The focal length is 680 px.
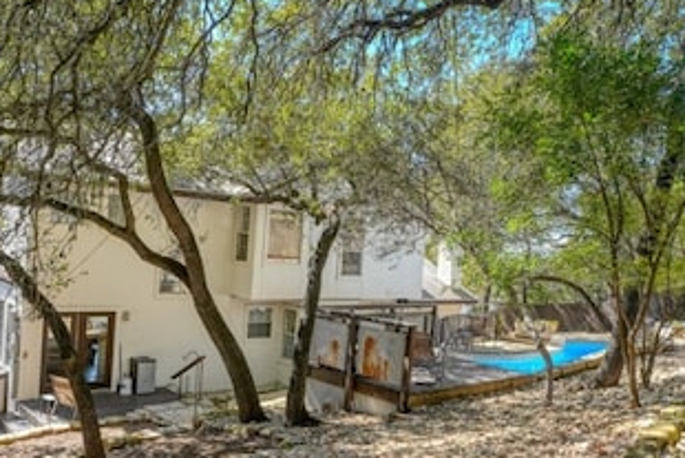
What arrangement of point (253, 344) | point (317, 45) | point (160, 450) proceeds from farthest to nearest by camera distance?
point (253, 344), point (160, 450), point (317, 45)

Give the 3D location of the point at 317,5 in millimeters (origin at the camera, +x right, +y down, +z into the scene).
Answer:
(-208, -1631, 5120)

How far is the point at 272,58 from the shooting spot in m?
5.58

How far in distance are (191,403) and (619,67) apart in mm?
10245

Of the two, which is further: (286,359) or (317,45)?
(286,359)

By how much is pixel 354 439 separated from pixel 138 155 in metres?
4.10

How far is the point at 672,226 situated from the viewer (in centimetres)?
642

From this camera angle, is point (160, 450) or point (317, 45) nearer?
point (317, 45)

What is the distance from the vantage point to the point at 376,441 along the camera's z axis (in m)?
7.67

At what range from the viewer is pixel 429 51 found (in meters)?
6.95

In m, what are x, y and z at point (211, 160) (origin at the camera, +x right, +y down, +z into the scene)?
(-1.88, -0.95, 9.55)

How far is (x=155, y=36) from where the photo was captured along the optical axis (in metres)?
3.83

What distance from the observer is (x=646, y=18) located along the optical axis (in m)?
7.19

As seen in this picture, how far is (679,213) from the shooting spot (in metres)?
6.28

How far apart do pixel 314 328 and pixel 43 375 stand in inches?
248

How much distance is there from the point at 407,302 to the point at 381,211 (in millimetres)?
8899

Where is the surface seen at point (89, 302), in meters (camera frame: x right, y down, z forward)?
(-5.28, 1.52, 13.76)

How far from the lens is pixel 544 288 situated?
8.84 m

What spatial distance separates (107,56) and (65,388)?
348 inches

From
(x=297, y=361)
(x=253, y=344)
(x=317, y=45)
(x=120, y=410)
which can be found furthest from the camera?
(x=253, y=344)

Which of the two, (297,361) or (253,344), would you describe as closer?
(297,361)

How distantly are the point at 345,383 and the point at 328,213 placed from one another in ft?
9.64

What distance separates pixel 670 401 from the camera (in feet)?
20.8
